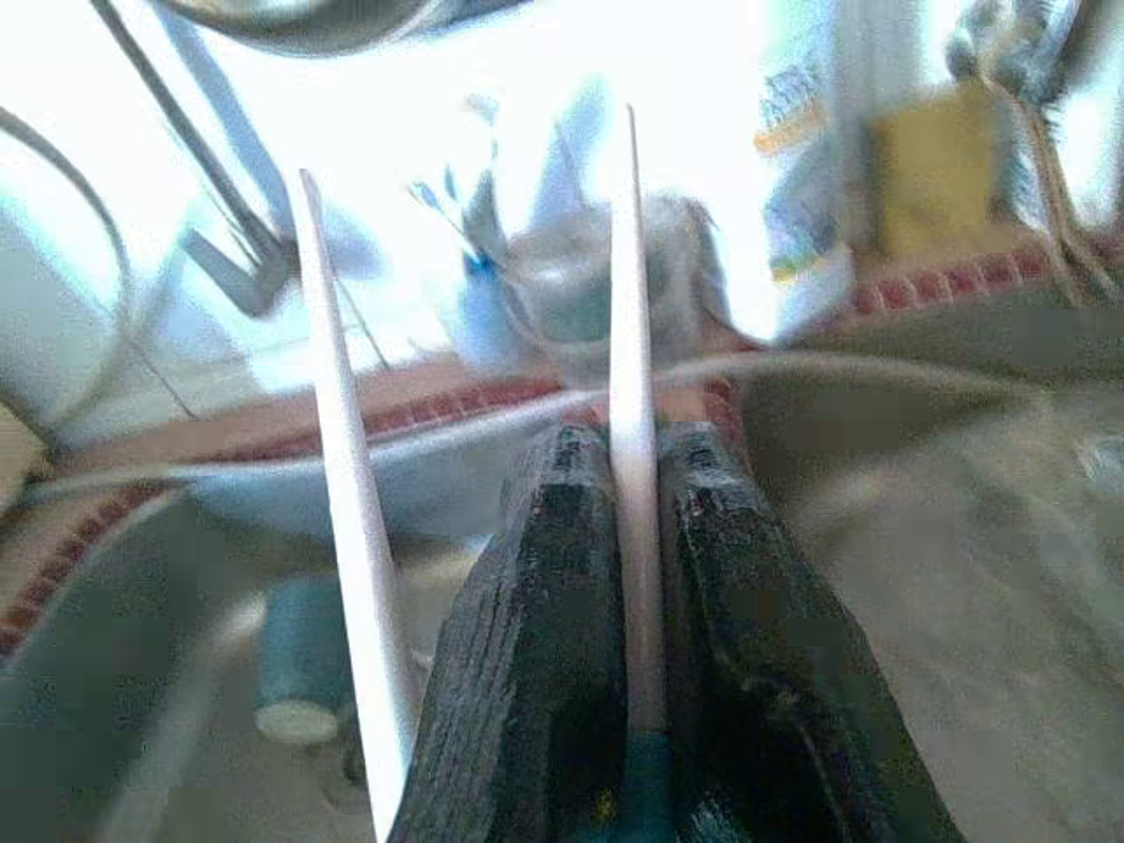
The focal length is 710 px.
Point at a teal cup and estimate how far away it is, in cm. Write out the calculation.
Pixel: (299, 659)
Opposite edges: (289, 578), (308, 746)
Size in the image = sqrt((308 - 289)^2 + (746 - 578)^2) = 169 px
Physical size ≈ 12.1 cm
Depth = focal length * physical size / size in the image = 710 * 12.1 / 169 = 50.8 cm
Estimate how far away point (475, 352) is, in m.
0.484
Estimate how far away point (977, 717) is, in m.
0.380
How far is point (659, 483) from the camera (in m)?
0.084
